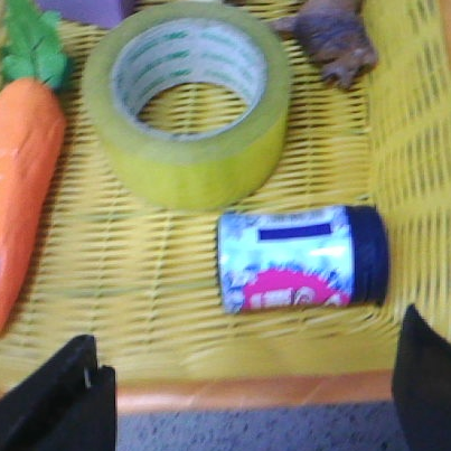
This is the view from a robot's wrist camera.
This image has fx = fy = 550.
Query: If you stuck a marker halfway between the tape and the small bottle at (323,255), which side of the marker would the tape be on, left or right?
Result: Left.
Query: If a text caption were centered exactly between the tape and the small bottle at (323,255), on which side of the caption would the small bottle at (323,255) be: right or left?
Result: Right.
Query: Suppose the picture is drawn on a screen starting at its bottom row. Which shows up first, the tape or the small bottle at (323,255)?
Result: The small bottle.
